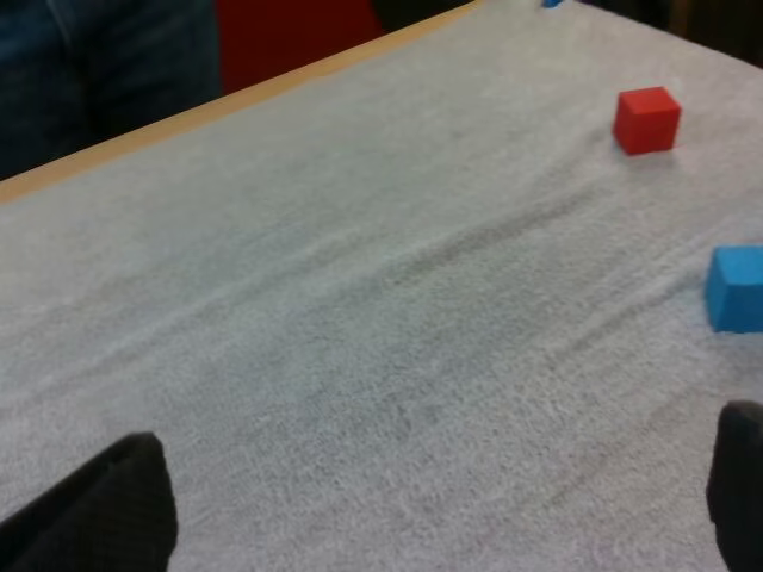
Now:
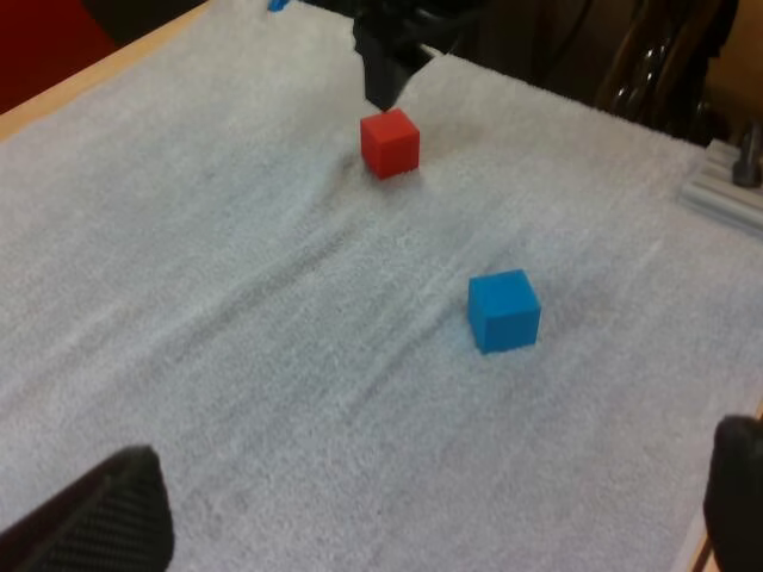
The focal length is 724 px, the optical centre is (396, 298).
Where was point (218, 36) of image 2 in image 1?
[489, 23]
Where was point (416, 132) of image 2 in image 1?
[677, 109]
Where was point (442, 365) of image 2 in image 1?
[666, 334]
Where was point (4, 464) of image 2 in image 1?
[232, 338]
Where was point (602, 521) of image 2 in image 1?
out of view
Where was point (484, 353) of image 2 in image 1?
[717, 331]
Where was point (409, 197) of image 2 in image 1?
[657, 175]
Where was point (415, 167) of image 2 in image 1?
[669, 148]
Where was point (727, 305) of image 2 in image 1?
out of view
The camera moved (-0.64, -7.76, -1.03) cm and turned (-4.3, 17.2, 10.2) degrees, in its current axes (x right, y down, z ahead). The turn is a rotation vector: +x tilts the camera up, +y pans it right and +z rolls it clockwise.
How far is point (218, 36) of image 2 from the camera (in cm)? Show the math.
Same point in image 1: (489, 23)
Lens distortion: small
Corrected for the turn = (489, 23) rotated by (4.3, -17.2, -10.2) degrees = (212, -40)
Shift in y = -40 − 36 = -76 px
Pixels from centre = -40 − 298 = -338 px
Depth = (focal length × move down − pixels from centre × move ahead) / shift = (724 × (-7.76) − (-338) × (-1.03)) / (-76) = (-5618.24 − 348.14) / (-76) = -5966.38 / (-76) = 78.5 cm
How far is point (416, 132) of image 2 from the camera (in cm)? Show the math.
Same point in image 1: (677, 109)
Lens distortion: small
Corrected for the turn = (677, 109) rotated by (4.3, -17.2, -10.2) degrees = (411, 36)
Shift in y = 36 − 132 = -96 px
Pixels from centre = 36 − 298 = -262 px
Depth = (focal length × move down − pixels from centre × move ahead) / shift = (724 × (-7.76) − (-262) × (-1.03)) / (-96) = (-5618.24 − 269.86) / (-96) = -5888.1 / (-96) = 61.3 cm
